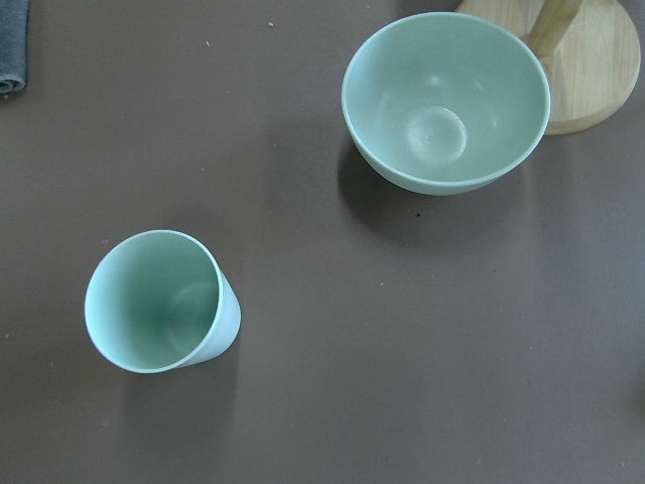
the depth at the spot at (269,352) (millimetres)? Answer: approx. 319 mm
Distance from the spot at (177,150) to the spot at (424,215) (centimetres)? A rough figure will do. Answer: approx. 20 cm
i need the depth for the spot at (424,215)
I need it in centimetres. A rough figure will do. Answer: approx. 34 cm
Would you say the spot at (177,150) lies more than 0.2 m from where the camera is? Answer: yes
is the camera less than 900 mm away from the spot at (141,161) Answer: yes
